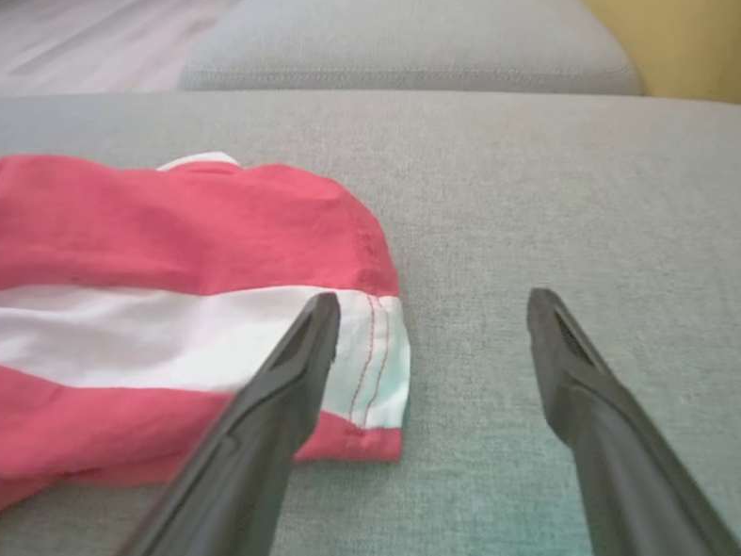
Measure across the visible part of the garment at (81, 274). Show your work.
Physical size ≈ 10.7 cm
Edge pixels: (58, 157), (122, 483)
Apparent size = √((122 - 58)² + (483 - 157)²) = 332 px
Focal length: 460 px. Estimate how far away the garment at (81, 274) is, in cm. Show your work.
Distance = focal length · physical size / apparent size = 460 · 10.7 / 332 = 14.8 cm
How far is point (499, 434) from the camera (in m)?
0.148
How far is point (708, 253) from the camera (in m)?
0.214
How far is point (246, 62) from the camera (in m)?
0.507
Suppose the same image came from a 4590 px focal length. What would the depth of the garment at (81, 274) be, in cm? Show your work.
Distance = focal length · physical size / apparent size = 4590 · 10.7 / 332 = 147.9 cm
